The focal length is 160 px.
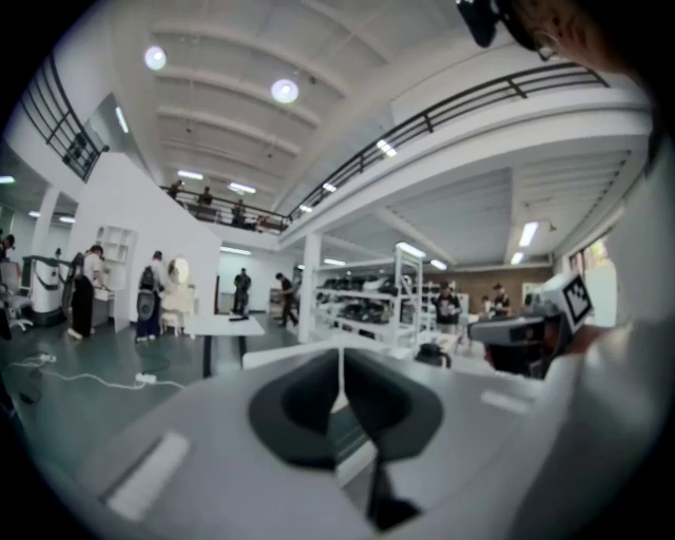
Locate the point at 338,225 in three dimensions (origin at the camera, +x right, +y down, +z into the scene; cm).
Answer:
(-1.6, -83.4, 282.0)

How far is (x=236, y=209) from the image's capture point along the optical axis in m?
4.28

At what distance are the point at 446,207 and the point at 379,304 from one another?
198.8cm

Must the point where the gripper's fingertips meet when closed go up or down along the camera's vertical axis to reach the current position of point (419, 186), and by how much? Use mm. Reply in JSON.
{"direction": "up", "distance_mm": 994}

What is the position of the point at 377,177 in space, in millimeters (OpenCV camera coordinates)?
(486, -1190, 1824)

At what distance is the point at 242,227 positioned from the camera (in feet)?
14.42

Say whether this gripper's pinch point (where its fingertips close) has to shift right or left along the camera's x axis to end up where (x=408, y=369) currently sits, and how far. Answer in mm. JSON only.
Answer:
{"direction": "right", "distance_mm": 26}

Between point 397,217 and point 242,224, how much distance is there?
173.79 inches

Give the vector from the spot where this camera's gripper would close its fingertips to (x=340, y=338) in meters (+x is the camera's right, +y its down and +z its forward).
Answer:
(-0.003, 0.195, 0.450)

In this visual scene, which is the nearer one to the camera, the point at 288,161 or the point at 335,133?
the point at 335,133

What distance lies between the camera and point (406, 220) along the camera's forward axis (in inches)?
116.66

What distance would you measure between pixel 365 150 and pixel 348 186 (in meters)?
0.90

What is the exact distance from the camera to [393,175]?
1675 mm

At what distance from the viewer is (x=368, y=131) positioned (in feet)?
9.42

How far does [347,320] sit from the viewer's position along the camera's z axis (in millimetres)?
2214

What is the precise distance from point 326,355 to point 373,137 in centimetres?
439.2

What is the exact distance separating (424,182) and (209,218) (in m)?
5.30

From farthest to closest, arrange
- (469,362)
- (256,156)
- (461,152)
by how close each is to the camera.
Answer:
(256,156), (469,362), (461,152)

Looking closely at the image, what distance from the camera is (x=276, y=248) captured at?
492.9 cm

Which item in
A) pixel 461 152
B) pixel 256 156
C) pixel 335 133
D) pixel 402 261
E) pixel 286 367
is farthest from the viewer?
pixel 256 156

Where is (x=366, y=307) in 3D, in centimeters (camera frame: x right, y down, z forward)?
(39.1, 52.0, 219.6)

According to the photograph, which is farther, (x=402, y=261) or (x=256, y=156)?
(x=256, y=156)

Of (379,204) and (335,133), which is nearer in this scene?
(379,204)

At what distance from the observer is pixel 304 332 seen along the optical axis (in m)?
2.98

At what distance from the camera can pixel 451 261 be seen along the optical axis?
4.78 metres

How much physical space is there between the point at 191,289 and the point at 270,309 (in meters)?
3.10

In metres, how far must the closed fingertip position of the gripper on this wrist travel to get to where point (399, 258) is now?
1.72
